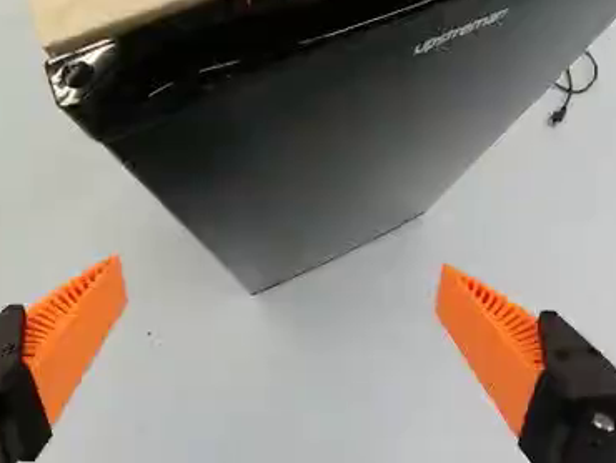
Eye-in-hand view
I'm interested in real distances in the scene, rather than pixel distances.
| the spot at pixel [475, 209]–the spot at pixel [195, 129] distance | 92.6cm. |
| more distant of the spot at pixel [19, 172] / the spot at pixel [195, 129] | The spot at pixel [19, 172]. |
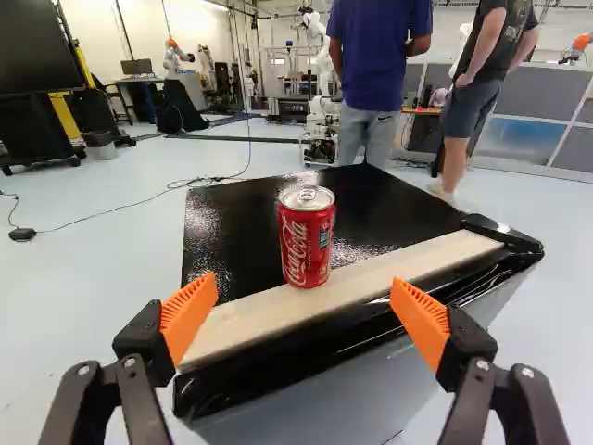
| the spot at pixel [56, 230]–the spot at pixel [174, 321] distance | 251.2cm. |
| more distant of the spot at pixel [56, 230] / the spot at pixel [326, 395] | The spot at pixel [56, 230]. |
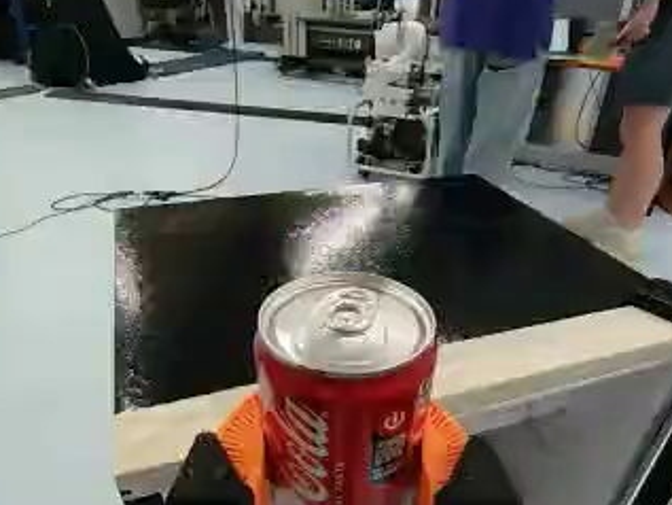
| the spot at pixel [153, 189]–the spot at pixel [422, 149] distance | 150.7cm. |
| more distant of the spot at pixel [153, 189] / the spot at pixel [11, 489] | The spot at pixel [153, 189]. |
